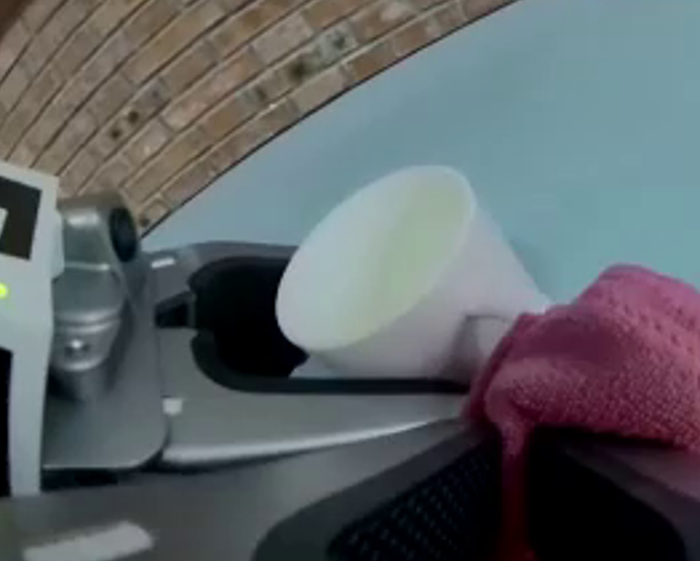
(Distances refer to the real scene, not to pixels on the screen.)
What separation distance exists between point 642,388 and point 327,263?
0.392ft

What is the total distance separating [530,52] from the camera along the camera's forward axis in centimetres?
40.4

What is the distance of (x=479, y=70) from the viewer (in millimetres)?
452

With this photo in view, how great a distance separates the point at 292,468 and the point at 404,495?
23mm

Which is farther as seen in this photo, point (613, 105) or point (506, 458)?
point (613, 105)

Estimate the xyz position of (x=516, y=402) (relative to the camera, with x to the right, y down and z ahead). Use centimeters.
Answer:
(3.9, 3.1, 9.3)

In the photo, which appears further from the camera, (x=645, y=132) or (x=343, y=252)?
(x=645, y=132)

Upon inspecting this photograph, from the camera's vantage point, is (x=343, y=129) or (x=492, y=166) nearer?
(x=492, y=166)

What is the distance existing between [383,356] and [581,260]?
13.5 centimetres

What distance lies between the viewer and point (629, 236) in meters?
0.172

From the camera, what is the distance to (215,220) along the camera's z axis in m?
0.690

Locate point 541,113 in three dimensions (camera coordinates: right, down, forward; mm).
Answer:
(157, -146, 301)

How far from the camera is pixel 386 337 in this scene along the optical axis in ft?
0.358

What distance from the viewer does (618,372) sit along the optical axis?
0.077m

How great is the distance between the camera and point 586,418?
81mm

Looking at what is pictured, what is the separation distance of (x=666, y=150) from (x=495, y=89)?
241 mm

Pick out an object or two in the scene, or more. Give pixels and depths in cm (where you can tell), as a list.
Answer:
- pink cloth [637, 364]: 7.5 cm
- white mug [399, 265]

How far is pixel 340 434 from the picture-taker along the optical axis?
10.1 centimetres
